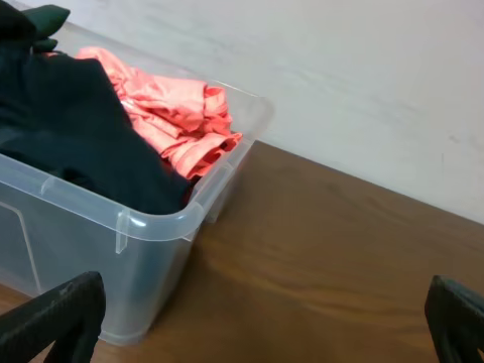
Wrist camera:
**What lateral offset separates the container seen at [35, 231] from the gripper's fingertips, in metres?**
0.136 metres to the left

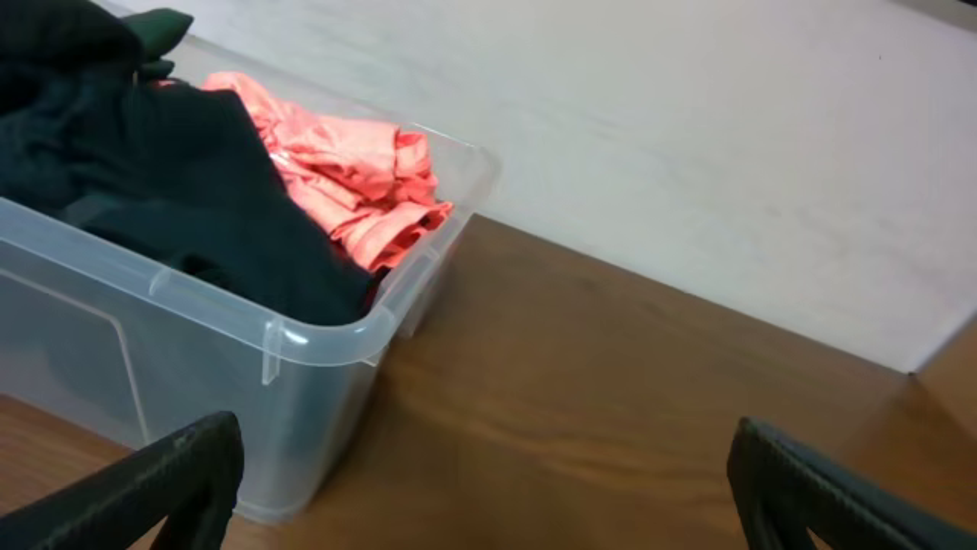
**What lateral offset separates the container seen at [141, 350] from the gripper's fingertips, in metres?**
0.135 metres to the left

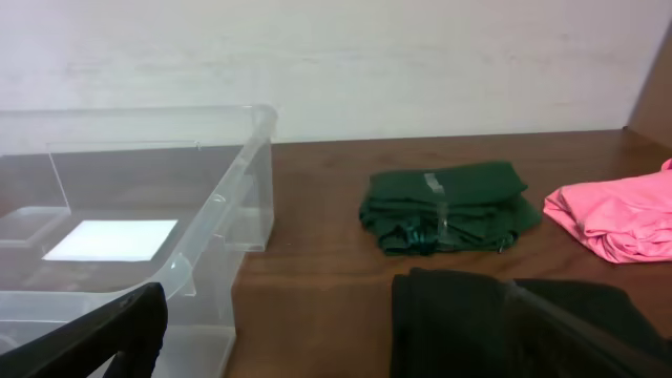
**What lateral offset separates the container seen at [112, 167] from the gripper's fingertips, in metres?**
0.275 metres to the left

